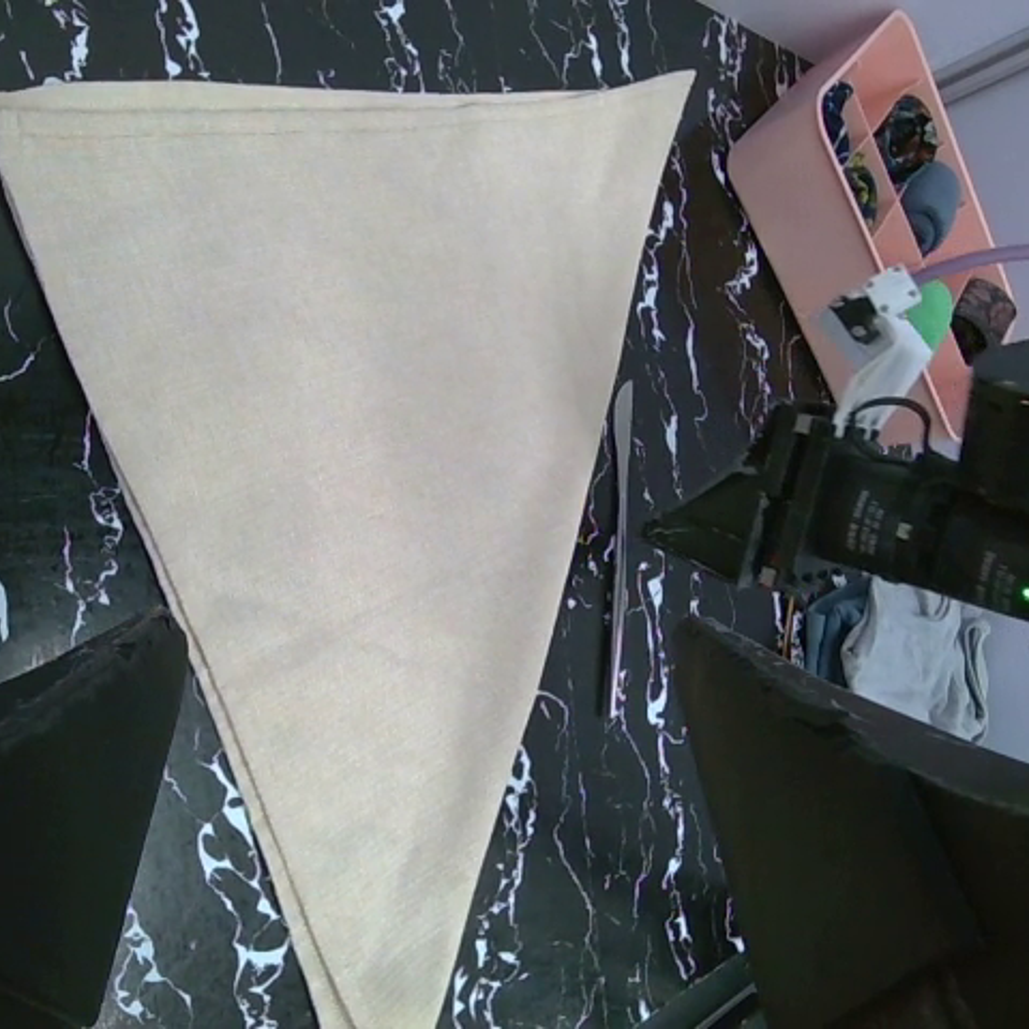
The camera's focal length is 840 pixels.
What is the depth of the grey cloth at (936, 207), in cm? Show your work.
Physical span ≈ 6.1 cm
Edge pixels: (920, 167), (947, 232)
Span in pixels = √((947 − 920)² + (232 − 167)²) = 70 px
Distance = focal length × physical span / span in pixels = 840 × 6.1 / 70 = 73.2 cm
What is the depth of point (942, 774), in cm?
7.8
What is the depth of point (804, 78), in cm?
67.4
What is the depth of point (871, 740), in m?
0.09
